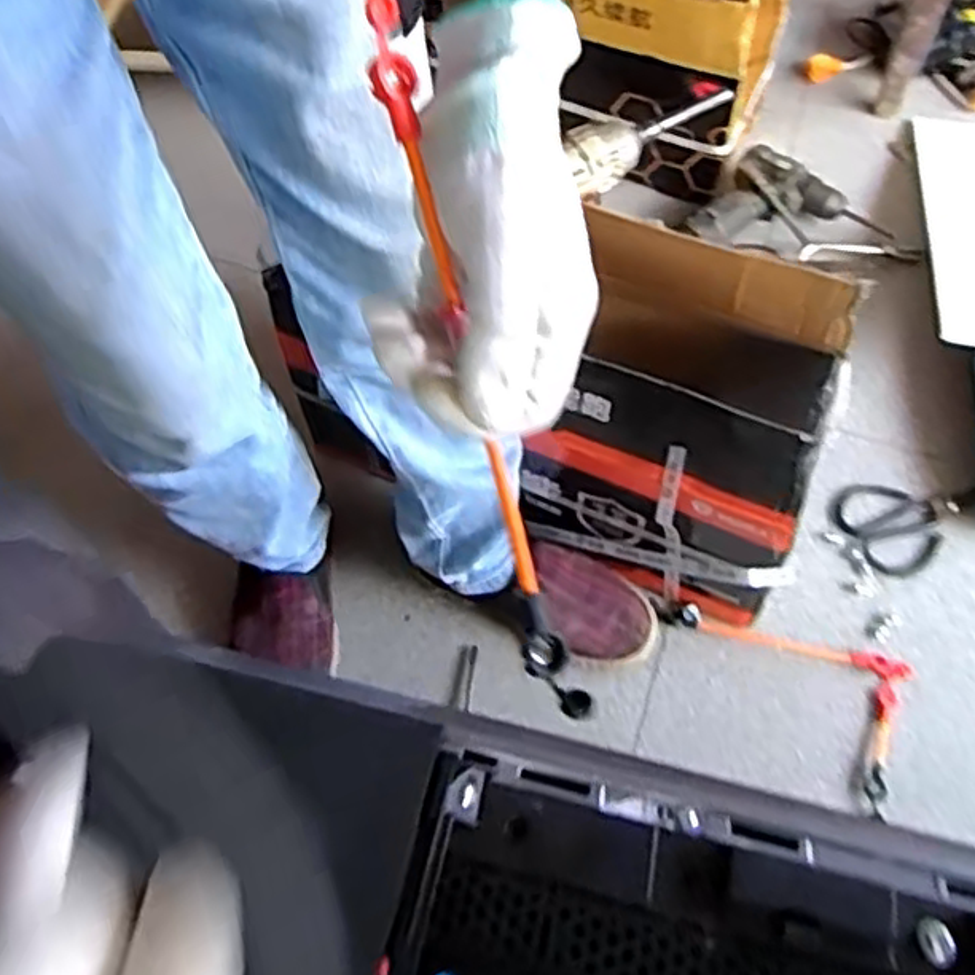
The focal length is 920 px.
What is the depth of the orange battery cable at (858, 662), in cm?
83.4
